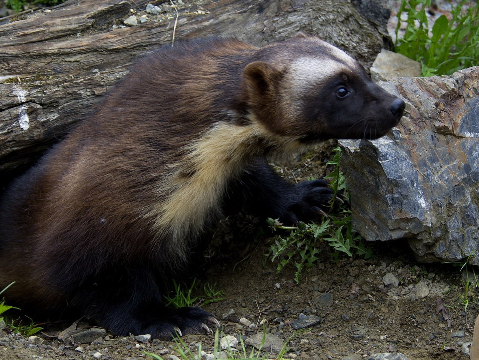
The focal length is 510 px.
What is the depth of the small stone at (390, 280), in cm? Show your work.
Edge pixels: (382, 280), (398, 280)
Real size ≈ 13.5 cm
Size in the image = 398 - 382 = 16 px
Distance from the camera = focal length * real size / size in the image = 510 * 13.5 / 16 = 430.3 cm
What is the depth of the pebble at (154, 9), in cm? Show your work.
Edge pixels: (146, 6), (161, 12)
Real size ≈ 18.0 cm
Size in the image = sqrt((161 - 146)^2 + (12 - 6)^2) = 16 px
Distance from the camera = focal length * real size / size in the image = 510 * 18.0 / 16 = 573.8 cm
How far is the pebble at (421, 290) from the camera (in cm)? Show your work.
Edge pixels: (420, 281), (420, 298)
Real size ≈ 14.2 cm
Size in the image = 298 - 281 = 17 px
Distance from the camera = focal length * real size / size in the image = 510 * 14.2 / 17 = 426.0 cm
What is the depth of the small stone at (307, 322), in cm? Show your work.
Edge pixels: (290, 324), (320, 317)
Real size ≈ 24.6 cm
Size in the image = sqrt((320 - 290)^2 + (324 - 317)^2) = 31 px
Distance from the camera = focal length * real size / size in the image = 510 * 24.6 / 31 = 404.7 cm
